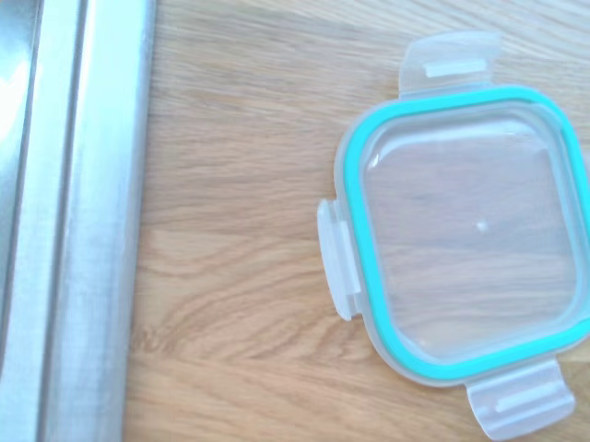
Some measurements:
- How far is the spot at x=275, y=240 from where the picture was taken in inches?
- 9.3 inches
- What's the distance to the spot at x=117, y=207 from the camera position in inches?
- 8.4 inches
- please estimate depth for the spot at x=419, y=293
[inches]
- 9.9 inches
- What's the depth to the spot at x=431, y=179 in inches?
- 10.3 inches
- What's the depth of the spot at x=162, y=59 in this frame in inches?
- 9.2 inches
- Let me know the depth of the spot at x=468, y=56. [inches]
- 10.8 inches
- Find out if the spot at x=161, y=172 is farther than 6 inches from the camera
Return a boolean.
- true
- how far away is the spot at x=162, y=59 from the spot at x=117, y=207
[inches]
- 2.6 inches
